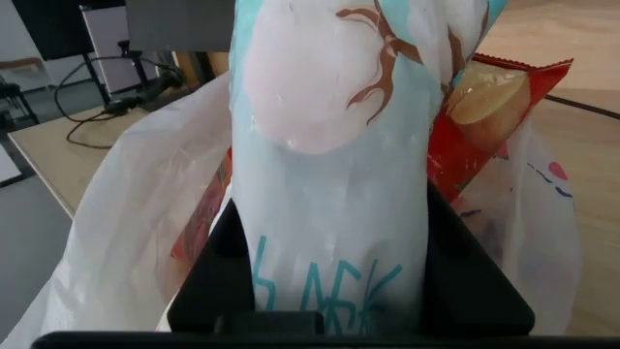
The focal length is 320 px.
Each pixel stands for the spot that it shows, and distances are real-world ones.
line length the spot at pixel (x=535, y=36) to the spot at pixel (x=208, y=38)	0.406 meters.
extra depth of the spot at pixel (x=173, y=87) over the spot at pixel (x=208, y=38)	0.315 meters.
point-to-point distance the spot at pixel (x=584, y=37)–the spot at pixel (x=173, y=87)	0.734 meters.
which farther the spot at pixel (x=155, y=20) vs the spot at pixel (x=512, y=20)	The spot at pixel (x=155, y=20).
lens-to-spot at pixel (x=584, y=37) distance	0.345 meters.
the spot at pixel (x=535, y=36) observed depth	0.371 meters.
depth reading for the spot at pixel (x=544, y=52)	0.373 meters.
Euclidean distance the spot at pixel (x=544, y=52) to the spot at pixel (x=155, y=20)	0.605 meters.
